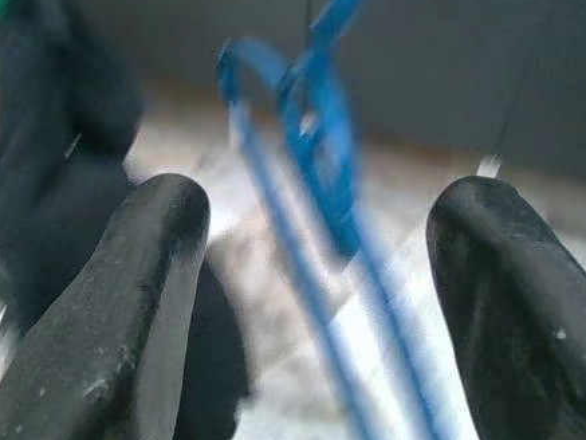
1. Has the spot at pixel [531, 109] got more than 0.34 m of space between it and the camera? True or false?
True
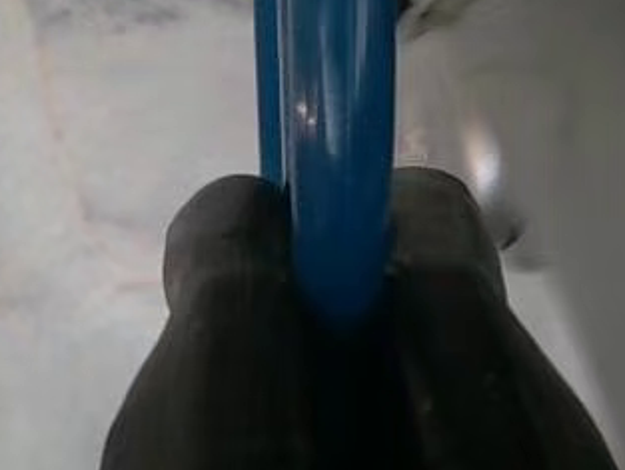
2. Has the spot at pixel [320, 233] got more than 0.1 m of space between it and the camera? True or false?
False
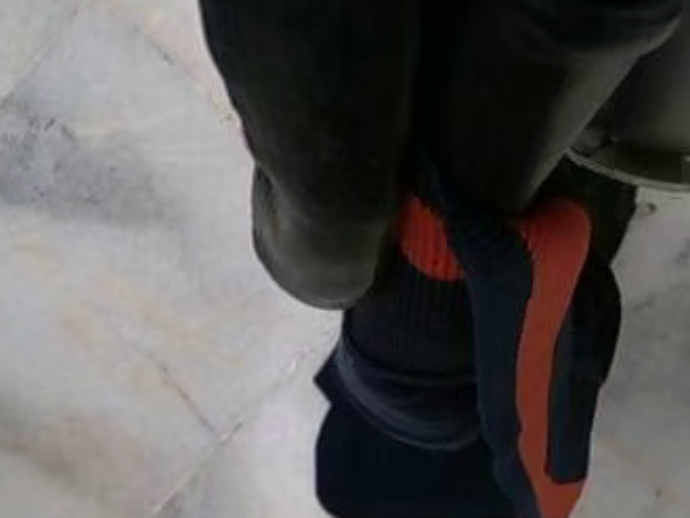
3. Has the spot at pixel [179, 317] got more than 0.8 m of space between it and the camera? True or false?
False
